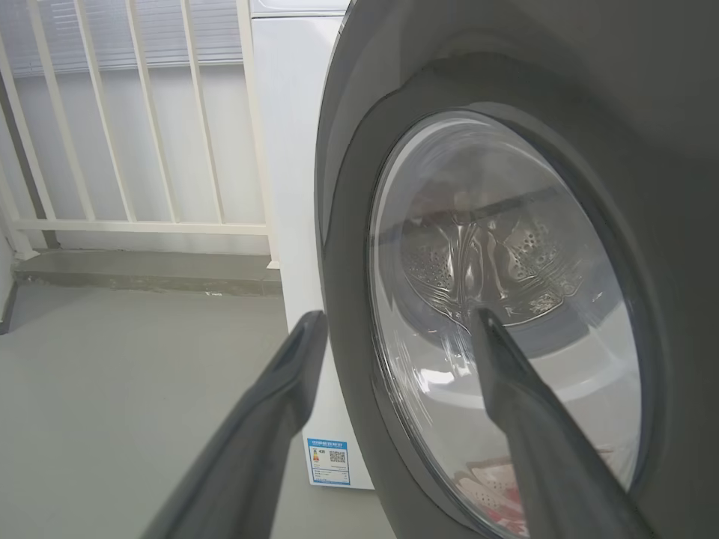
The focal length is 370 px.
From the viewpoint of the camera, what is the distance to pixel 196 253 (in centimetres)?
153.3

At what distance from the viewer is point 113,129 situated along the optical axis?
137.3cm

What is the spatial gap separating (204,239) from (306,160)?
122.0 centimetres

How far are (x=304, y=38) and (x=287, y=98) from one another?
5.7cm

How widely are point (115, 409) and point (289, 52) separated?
0.813m

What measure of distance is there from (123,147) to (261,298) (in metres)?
0.747

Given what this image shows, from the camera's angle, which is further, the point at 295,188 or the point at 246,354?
the point at 246,354

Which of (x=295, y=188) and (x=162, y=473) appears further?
(x=162, y=473)

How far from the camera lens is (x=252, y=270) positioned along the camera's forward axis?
4.502 ft

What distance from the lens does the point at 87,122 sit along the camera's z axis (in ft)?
4.460

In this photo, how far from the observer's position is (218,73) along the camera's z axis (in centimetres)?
122.7

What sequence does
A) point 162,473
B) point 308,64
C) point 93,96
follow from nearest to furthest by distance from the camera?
point 308,64, point 162,473, point 93,96

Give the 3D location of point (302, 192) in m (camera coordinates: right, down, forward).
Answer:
(-0.063, -0.087, 0.422)

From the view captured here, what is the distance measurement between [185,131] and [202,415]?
985 millimetres

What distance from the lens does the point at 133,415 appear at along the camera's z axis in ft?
2.589

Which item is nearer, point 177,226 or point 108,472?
point 108,472

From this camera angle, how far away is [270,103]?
15.43 inches

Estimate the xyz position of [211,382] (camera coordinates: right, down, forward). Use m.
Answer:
(-0.345, 0.266, 0.881)

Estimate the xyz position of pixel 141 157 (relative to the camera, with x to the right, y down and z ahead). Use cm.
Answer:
(-77.9, -40.2, 139.1)

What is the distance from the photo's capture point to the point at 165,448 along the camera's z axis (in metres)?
0.708

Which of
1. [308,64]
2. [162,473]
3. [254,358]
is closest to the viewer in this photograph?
[308,64]

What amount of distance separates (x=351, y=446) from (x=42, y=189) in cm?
151.0

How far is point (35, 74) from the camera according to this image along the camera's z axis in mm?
1245
